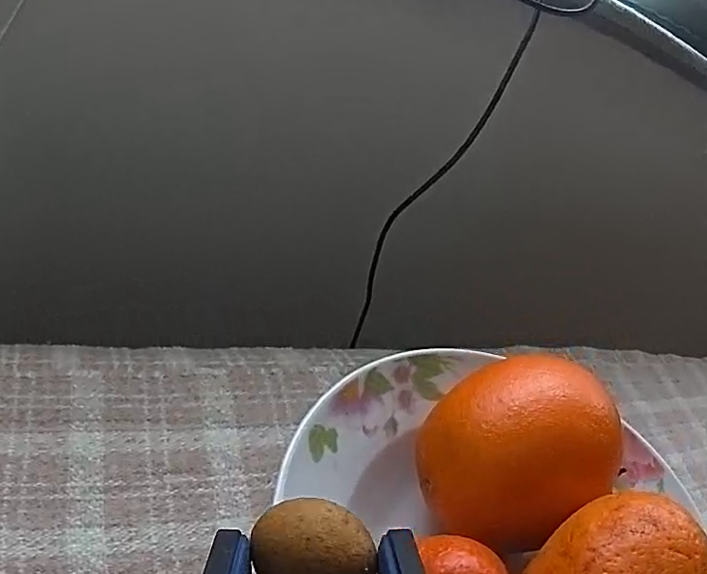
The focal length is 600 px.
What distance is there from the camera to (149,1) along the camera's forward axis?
0.256 m

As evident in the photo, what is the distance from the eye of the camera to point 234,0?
0.272 m

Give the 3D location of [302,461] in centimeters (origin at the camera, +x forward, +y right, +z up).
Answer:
(16.8, -1.5, -5.1)

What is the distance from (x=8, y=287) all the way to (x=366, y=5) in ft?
0.844

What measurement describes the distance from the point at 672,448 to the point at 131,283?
331mm

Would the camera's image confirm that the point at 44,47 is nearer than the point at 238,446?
No

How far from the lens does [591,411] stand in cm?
17.3

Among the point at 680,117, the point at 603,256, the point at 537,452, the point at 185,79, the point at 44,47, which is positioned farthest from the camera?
the point at 603,256

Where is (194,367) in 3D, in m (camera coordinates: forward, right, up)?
(0.229, -0.063, -0.031)

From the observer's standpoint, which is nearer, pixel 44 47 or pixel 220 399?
pixel 220 399

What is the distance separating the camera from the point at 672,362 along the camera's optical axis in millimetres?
371

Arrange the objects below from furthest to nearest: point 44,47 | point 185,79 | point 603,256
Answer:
1. point 603,256
2. point 185,79
3. point 44,47

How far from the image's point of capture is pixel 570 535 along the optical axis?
0.456 ft

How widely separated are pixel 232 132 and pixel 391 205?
114mm

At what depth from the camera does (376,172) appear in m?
0.358

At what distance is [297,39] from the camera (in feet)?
0.967

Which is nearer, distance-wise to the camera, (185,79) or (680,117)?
(185,79)

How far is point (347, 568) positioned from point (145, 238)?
0.264 m

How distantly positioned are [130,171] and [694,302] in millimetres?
566

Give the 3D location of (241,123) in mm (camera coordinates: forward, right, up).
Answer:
(310, -59, 90)

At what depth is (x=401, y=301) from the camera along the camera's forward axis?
1.400 ft

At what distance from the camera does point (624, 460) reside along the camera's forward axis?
224 mm

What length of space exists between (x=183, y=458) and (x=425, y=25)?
0.261 metres
